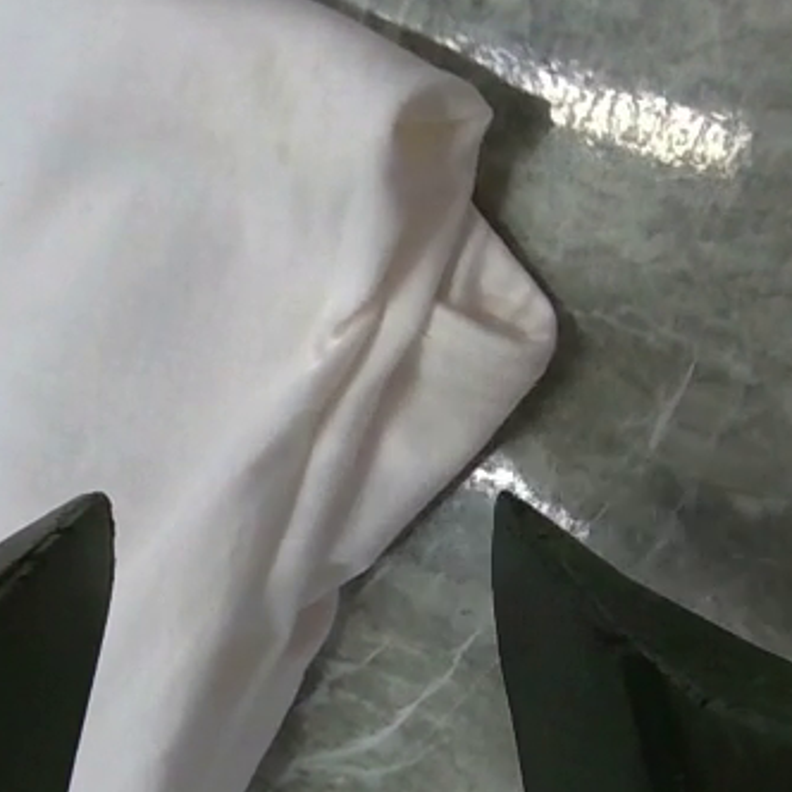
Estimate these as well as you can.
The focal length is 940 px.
1. How far is the white cloth at (65, 213) displaced sideways from the gripper fingers in centimeters? A rough figure will do. Tell me briefly.
From here, 5 centimeters to the left.
2. Forward gap along the gripper's pointing direction between gripper tips and the white cloth at (65, 213) in centimeters? A rough figure will do. Tell me briefly.
8 centimeters or so.
